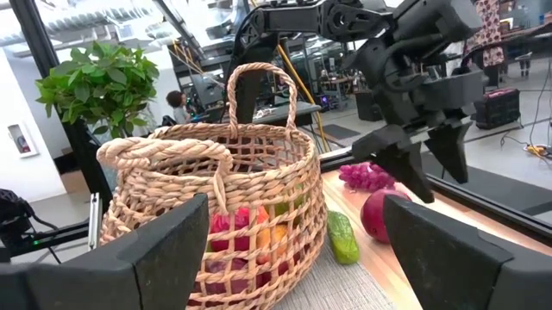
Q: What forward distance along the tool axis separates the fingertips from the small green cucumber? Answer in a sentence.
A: In the gripper's forward direction, the gap from the tips to the small green cucumber measures 24.2 cm.
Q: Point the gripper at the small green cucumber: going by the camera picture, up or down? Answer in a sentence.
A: To aim directly at the small green cucumber, the end effector must shift, in its own camera frame, down.
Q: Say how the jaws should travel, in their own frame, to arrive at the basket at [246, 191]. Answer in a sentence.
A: It's 3.7 cm to the left, 6.1 cm down and 12.6 cm forward.
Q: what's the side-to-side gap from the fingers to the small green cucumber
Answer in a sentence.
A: The left-right offset of the small green cucumber with respect to the end effector is 8.8 cm to the right.
